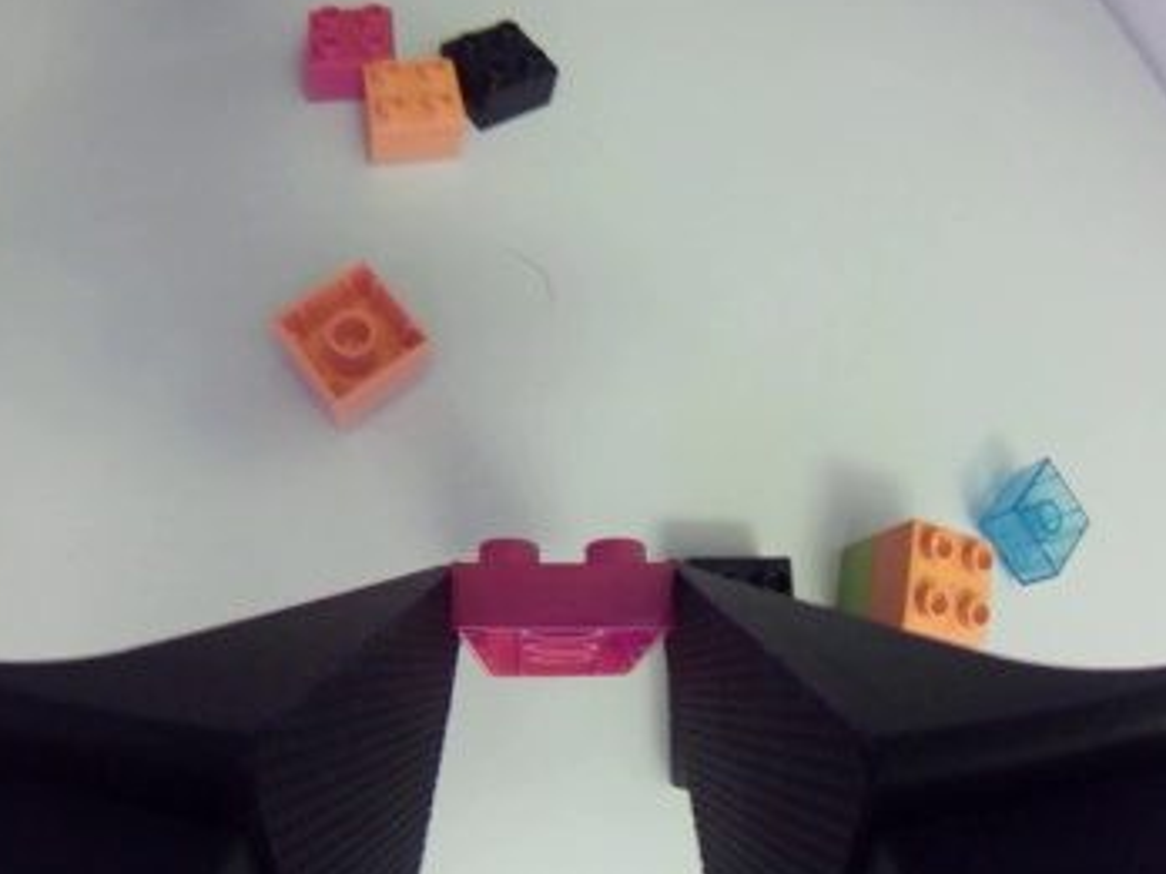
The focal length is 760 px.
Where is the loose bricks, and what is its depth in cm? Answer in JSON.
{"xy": [353, 339], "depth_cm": 20.4}
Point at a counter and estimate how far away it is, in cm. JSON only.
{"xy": [872, 222], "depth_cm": 28.8}
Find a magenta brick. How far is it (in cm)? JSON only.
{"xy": [564, 611], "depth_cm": 10.1}
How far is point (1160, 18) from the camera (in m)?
0.451
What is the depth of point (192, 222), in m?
0.221
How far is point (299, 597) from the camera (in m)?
0.187
